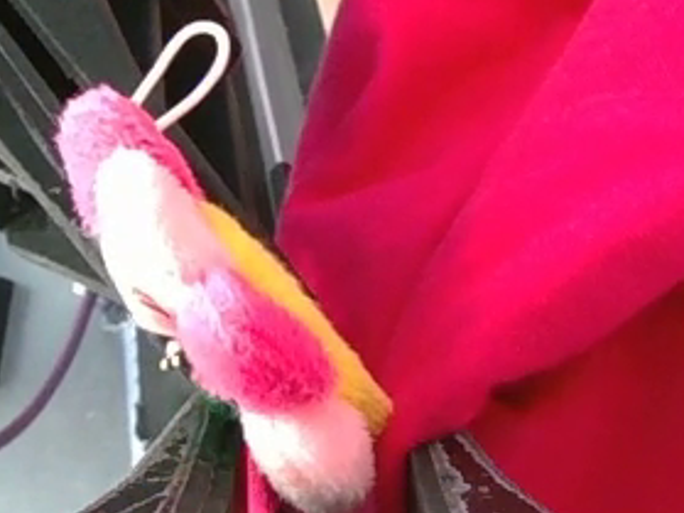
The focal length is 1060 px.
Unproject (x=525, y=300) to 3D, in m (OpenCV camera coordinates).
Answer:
(0.023, 0.005, 0.131)

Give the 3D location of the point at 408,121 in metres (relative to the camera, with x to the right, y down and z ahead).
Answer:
(0.012, -0.024, 0.188)

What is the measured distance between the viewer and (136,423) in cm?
44.9

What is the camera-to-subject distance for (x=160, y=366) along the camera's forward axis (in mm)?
451

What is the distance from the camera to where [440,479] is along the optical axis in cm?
10.5

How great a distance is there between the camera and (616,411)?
15.2 cm

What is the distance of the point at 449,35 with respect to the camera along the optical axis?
19.5 centimetres

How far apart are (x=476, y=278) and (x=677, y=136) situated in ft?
0.11

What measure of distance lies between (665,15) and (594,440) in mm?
61

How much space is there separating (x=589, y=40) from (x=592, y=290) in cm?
4.7

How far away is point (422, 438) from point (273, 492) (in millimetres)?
18

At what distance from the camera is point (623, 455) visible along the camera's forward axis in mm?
151

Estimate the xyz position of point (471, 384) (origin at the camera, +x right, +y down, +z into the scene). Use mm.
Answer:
(15, 15, 126)

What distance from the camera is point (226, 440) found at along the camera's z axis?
11.7 centimetres

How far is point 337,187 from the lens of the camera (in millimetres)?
176

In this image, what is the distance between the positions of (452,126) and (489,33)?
0.02m

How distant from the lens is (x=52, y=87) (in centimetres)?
15.8
